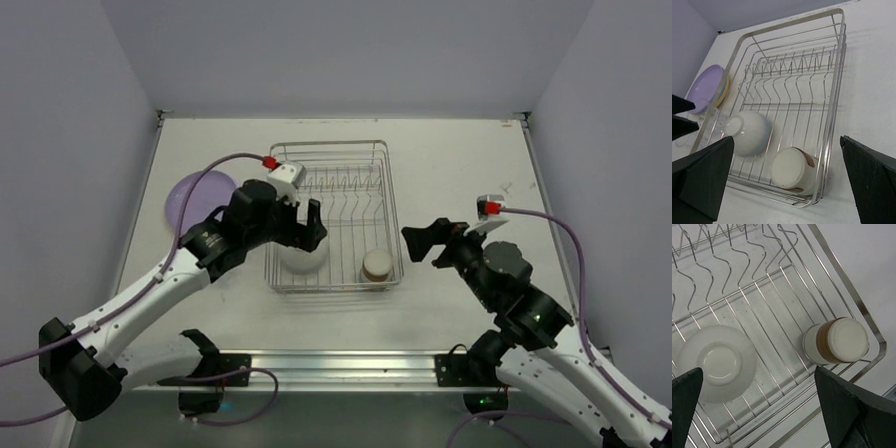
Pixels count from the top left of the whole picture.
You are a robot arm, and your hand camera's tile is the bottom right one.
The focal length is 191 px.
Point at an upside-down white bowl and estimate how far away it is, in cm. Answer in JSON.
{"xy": [717, 364], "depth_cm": 23.9}
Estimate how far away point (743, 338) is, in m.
0.28
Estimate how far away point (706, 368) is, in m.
0.23
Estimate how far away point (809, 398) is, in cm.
36.1
